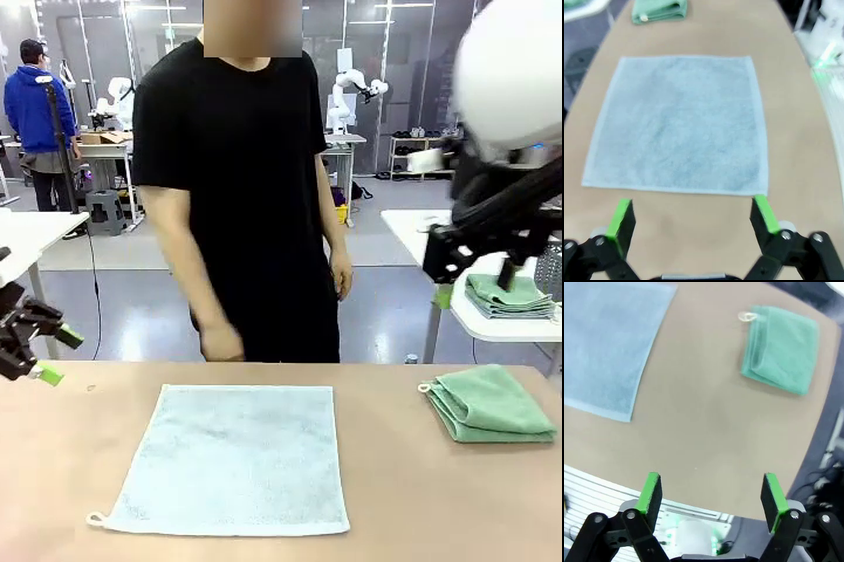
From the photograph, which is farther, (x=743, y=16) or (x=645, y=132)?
(x=743, y=16)

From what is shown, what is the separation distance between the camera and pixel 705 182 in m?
0.362

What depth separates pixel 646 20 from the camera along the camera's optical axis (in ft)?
1.947

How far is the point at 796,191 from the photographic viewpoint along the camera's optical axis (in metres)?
0.353

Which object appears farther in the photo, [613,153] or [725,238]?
[613,153]

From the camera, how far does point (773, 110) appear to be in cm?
43.4

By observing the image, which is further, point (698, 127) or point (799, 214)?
point (698, 127)

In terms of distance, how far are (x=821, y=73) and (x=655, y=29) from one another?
61.2 centimetres

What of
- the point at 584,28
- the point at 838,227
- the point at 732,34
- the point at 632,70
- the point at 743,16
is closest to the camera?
the point at 838,227

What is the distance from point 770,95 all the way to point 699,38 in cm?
26.5

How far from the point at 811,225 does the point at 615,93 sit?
49.6 centimetres

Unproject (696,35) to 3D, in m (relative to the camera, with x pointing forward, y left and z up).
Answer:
(0.560, 0.018, 0.302)

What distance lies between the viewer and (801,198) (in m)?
0.346

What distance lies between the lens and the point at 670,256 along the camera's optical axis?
0.303 m

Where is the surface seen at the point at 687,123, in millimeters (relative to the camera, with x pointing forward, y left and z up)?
(417, 33, 32)

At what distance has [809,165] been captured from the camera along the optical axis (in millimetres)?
376

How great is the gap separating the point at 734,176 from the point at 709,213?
0.079 meters

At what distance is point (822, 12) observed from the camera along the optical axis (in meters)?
0.583

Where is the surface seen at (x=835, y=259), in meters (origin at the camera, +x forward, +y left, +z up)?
(0.071, -0.060, -0.053)

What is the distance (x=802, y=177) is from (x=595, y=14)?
0.994 metres

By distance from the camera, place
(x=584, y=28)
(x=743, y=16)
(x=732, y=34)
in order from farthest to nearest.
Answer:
1. (x=584, y=28)
2. (x=743, y=16)
3. (x=732, y=34)

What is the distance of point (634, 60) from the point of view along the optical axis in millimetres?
510

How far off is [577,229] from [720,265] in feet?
0.858
